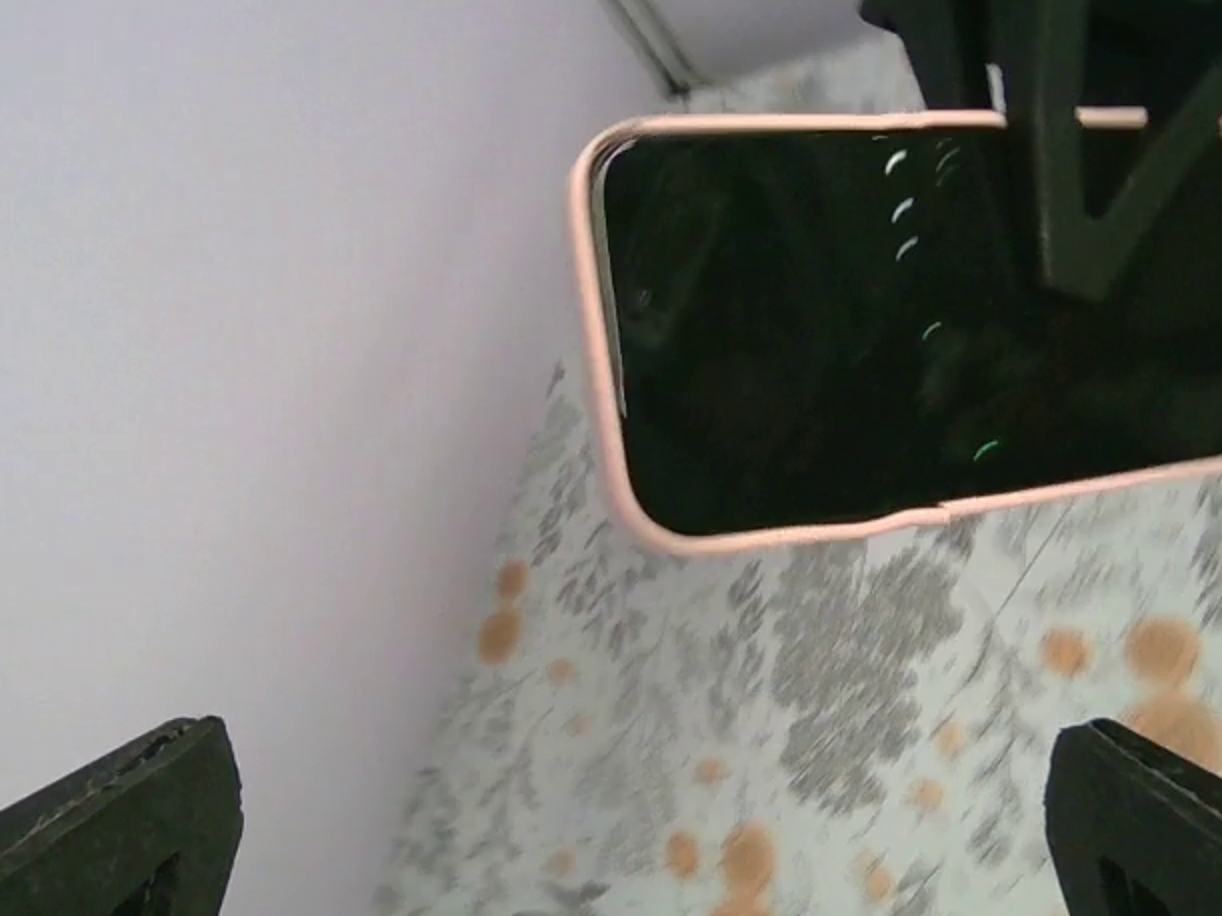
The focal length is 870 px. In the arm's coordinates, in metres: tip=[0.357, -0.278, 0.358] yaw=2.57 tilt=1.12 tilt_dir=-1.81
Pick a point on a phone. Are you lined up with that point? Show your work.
Phone: at (817, 349)
Going straight down, the gripper lands: below the picture
Error right in the picture: about 0.014 m
Error up in the picture: about 0.076 m
Picture right, in the arm's axes = (cos(yaw), sin(yaw)) = (cos(2.57), sin(2.57)) = (-0.841, 0.541)
Picture up, in the arm's axes = (-sin(yaw), cos(yaw)) = (-0.541, -0.841)
Move = error right * picture right + error up * picture up = 0.014 * (-0.841, 0.541) + 0.076 * (-0.541, -0.841) = (-0.053, -0.056) m
New position = tip + move = (0.357, -0.278) + (-0.053, -0.056) = (0.304, -0.334) m
Length of the move = sqrt((-0.053)^2 + (-0.056)^2) = 0.077 m
Lined up (within 0.02 m)? 0.077 >= 0.02, so no
